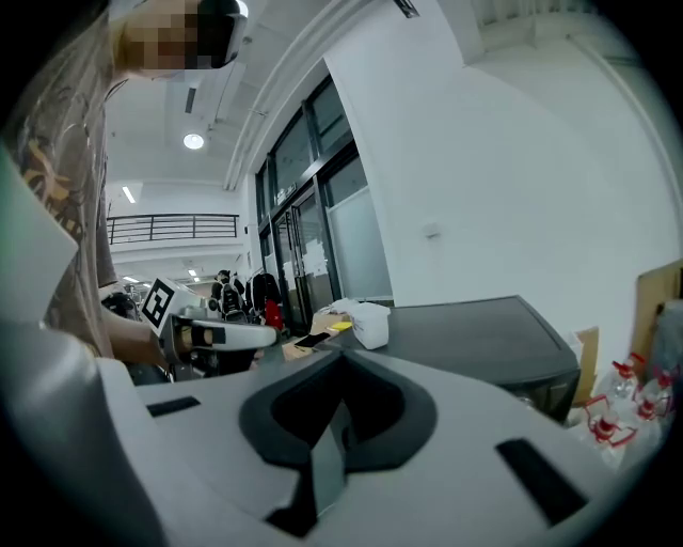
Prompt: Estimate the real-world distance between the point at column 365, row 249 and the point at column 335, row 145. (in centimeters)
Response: They're about 142.5 centimeters apart.

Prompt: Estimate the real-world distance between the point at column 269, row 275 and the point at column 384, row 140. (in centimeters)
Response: They're about 306.0 centimeters apart.

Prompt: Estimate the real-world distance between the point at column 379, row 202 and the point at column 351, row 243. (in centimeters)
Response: They're about 78.7 centimeters apart.

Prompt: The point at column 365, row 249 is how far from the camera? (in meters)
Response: I'd estimate 1.792 meters.

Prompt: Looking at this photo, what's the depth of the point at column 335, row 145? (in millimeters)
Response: Around 1774 millimeters.

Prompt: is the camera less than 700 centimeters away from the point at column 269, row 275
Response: yes

